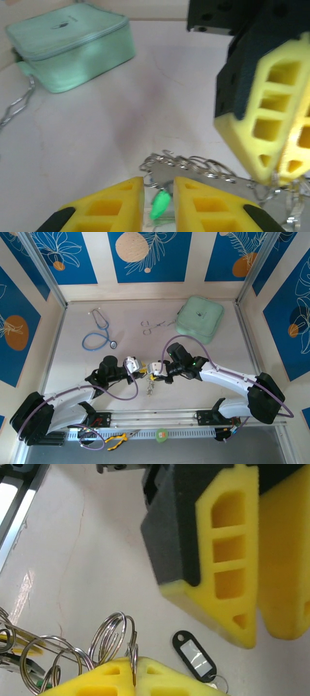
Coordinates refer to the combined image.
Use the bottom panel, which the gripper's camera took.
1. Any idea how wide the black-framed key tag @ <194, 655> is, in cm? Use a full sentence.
To grasp the black-framed key tag @ <194, 655>, the gripper must open about 2 centimetres.
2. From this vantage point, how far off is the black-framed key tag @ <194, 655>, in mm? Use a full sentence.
In camera coordinates, the black-framed key tag @ <194, 655> has a depth of 228 millimetres.
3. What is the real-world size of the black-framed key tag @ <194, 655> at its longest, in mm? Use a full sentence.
Taking its longest dimension, the black-framed key tag @ <194, 655> measures about 49 millimetres.
